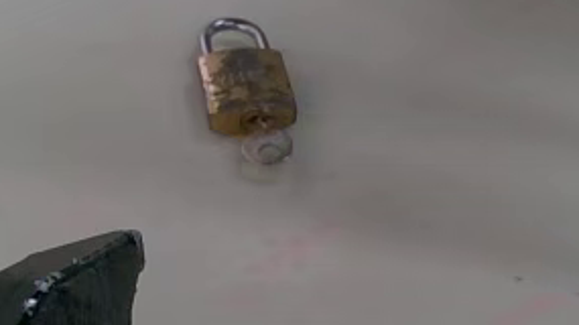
Please tell me the depth of the brass padlock as seen from the camera. [inches] Answer: 8
